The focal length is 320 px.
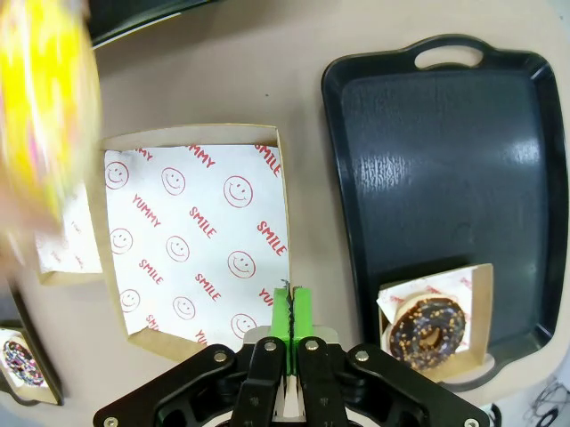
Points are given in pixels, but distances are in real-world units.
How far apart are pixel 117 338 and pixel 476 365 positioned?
46.7cm

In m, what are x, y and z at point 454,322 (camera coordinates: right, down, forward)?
(0.184, 0.111, 0.308)

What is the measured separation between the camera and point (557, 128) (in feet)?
0.890

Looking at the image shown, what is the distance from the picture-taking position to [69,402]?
41.8 centimetres

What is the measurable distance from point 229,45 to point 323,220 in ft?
0.678

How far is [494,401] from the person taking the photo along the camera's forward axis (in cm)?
38.0

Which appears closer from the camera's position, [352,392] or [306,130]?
[352,392]

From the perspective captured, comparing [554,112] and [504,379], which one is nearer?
[554,112]

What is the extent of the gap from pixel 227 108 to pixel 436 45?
0.218 meters

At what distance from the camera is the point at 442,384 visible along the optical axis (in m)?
0.348

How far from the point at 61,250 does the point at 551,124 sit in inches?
24.86

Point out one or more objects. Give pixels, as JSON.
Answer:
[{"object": "empty paper-lined box", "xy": [191, 257]}]

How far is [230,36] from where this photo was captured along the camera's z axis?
293mm

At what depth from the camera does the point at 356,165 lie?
311mm

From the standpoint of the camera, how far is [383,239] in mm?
325

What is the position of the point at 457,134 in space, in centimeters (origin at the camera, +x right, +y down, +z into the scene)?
(18.1, -9.1, 29.9)

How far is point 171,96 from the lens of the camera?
30.8 centimetres

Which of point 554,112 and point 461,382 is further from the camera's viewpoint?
point 461,382
